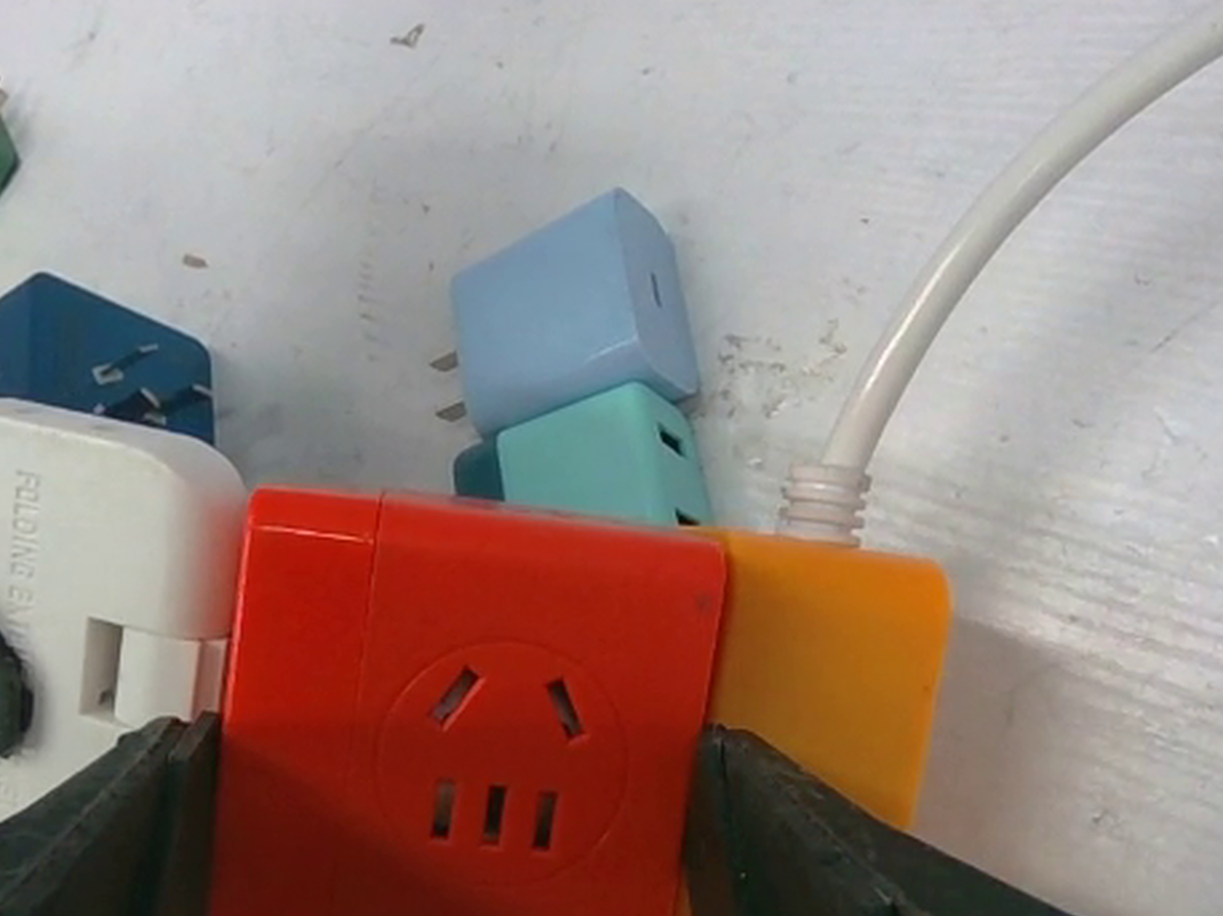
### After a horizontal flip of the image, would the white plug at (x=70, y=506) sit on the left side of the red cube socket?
No.

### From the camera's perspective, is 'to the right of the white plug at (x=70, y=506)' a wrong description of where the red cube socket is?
No.

